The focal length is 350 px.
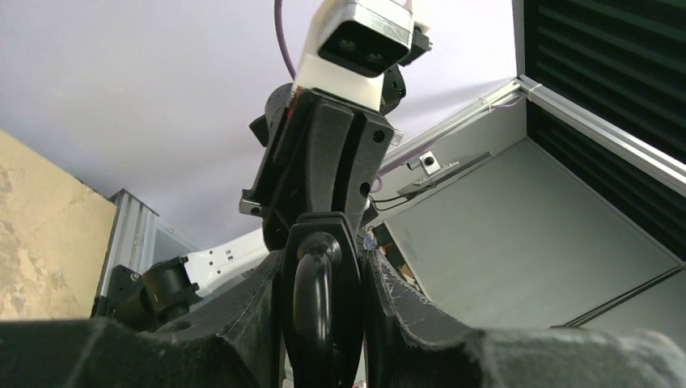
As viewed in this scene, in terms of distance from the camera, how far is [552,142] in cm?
338.6

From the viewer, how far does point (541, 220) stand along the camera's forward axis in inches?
124.88

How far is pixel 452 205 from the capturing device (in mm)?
3553

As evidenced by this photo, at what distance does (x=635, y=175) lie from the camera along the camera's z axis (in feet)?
8.747

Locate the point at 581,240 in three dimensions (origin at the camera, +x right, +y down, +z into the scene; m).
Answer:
(2.006, 0.371, 2.965)

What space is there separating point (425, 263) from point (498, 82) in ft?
8.599

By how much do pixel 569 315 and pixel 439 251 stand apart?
113.5 centimetres

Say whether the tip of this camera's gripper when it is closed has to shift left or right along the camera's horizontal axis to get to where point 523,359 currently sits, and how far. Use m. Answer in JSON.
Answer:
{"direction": "right", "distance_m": 0.024}

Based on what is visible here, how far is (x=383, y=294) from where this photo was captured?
0.090 meters

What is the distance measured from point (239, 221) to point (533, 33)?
2862 mm

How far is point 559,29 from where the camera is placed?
2.458 meters

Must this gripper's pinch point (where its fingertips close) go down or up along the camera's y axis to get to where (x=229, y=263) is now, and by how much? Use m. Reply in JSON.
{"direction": "down", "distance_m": 0.078}

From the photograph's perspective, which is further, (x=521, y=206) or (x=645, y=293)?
(x=521, y=206)

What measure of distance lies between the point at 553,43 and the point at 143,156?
9.563 feet

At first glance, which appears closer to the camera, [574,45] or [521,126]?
[574,45]

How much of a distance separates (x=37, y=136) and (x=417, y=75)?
741 millimetres

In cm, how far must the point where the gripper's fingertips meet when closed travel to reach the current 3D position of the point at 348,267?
4.1

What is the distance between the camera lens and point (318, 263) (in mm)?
96

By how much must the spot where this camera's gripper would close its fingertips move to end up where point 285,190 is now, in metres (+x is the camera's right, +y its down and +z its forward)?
(-0.031, -0.029, 0.067)

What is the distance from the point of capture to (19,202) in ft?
1.688

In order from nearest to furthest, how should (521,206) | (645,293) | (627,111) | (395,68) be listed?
1. (395,68)
2. (627,111)
3. (645,293)
4. (521,206)

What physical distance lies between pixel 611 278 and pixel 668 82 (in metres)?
1.535

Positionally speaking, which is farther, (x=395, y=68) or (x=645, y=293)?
(x=645, y=293)

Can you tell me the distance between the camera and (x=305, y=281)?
9.8 cm

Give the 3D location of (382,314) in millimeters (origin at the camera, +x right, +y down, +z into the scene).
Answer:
(8, 27, 79)

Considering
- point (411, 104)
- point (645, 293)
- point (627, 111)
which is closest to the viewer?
point (411, 104)

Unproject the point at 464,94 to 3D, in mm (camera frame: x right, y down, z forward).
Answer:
(289, -256, 860)
